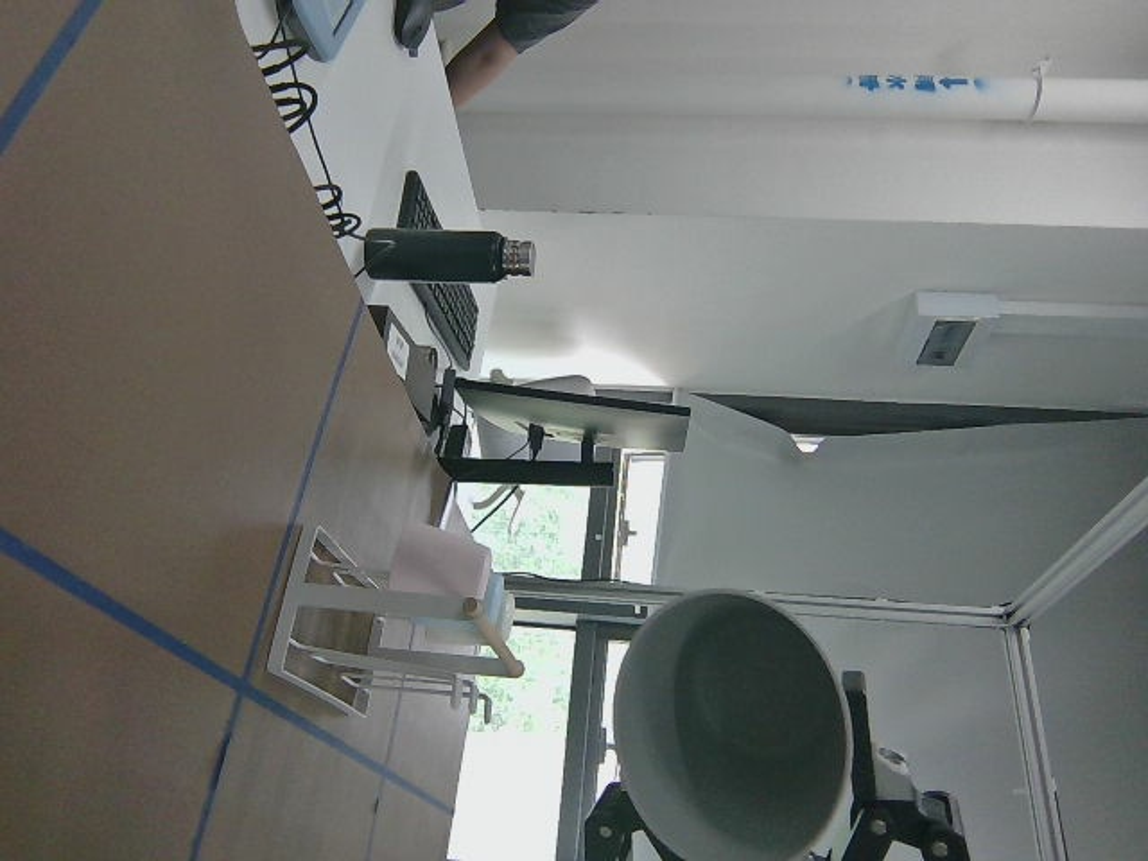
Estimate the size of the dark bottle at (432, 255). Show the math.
Real size ≈ 22.6 cm
Edges: (364, 253), (533, 259)
Apparent size = √((533 − 364)² + (259 − 253)²) = 169 px
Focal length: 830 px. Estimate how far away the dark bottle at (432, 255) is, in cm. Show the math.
Depth = focal length × real size ÷ apparent size = 830 × 22.6 ÷ 169 = 111.0 cm
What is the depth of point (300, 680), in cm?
71.7
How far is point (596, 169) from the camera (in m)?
2.510
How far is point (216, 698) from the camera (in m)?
0.602
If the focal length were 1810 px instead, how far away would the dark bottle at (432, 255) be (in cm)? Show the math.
Depth = focal length × real size ÷ apparent size = 1810 × 22.6 ÷ 169 = 242.0 cm
